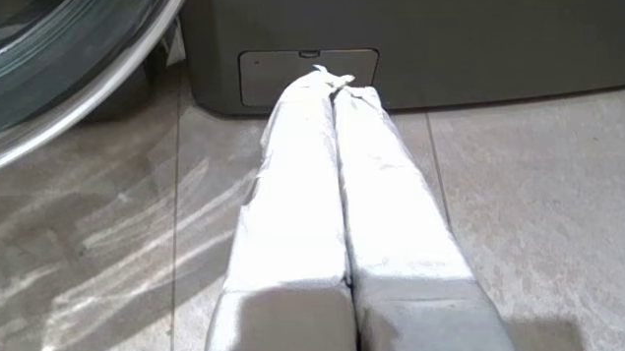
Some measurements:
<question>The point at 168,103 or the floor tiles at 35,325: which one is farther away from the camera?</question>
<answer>The point at 168,103</answer>
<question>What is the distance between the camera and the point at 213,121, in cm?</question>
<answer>83.8cm</answer>
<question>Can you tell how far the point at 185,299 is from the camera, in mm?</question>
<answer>726mm</answer>
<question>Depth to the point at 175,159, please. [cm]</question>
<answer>80.8cm</answer>
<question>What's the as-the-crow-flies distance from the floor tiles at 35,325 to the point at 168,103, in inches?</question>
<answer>12.7in</answer>
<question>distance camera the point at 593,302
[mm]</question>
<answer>759mm</answer>
